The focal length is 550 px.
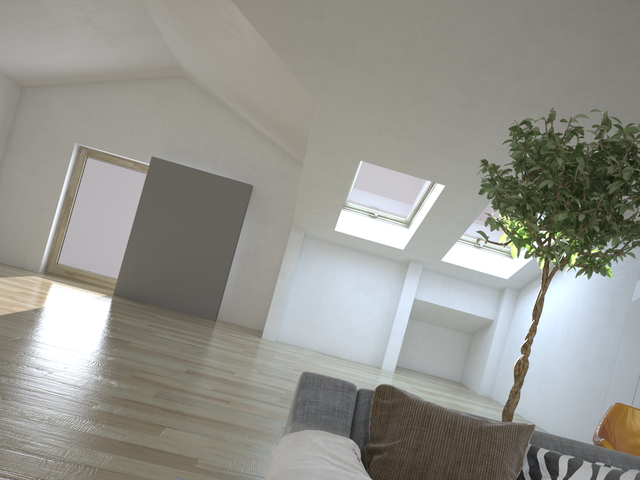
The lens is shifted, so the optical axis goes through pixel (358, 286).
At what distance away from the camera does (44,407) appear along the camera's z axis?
9.43 ft

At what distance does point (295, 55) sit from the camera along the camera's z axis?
5.08 metres

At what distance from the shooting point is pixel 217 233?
28.8ft

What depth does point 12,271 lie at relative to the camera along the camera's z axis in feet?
26.6

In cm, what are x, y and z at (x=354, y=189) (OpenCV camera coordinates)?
(-6, -134, 766)

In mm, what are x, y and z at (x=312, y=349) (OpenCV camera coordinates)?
(-703, 958, 8433)

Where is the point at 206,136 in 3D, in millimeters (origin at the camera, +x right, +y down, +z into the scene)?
(-2481, -2443, 9065)

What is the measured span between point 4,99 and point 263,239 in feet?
14.3

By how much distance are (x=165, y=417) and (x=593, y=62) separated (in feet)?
13.6

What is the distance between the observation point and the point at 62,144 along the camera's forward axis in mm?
8841

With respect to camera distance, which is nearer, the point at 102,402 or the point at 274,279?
the point at 102,402

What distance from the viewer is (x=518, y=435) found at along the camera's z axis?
1.81 metres

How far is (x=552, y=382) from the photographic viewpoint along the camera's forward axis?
6843 millimetres

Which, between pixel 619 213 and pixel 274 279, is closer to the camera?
pixel 619 213

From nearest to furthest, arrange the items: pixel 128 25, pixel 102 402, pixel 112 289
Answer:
pixel 102 402, pixel 128 25, pixel 112 289

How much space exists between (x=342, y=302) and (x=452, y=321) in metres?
1.96

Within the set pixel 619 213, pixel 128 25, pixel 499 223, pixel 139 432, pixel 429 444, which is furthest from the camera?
pixel 128 25

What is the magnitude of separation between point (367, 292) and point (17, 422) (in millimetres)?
6198

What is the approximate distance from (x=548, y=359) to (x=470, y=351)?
2.37 m

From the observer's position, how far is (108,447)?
102 inches

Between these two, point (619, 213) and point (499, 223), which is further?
point (499, 223)

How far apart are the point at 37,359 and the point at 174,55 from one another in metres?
5.86

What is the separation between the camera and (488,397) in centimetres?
846
